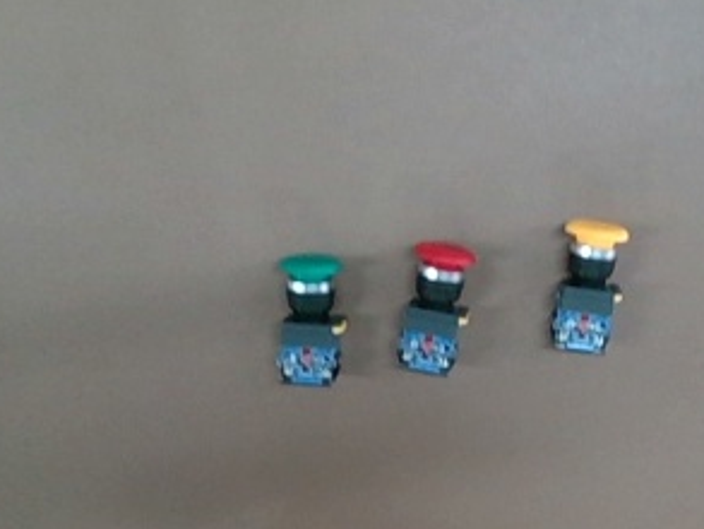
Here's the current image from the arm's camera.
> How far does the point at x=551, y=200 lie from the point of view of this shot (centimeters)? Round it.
57 cm, roughly.
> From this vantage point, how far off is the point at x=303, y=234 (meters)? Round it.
The depth is 0.60 m.
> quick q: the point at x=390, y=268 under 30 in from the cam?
yes
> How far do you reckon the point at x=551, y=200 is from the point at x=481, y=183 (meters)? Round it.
~0.04 m
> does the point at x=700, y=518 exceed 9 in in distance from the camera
yes
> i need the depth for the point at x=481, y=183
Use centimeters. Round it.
Its depth is about 58 cm.
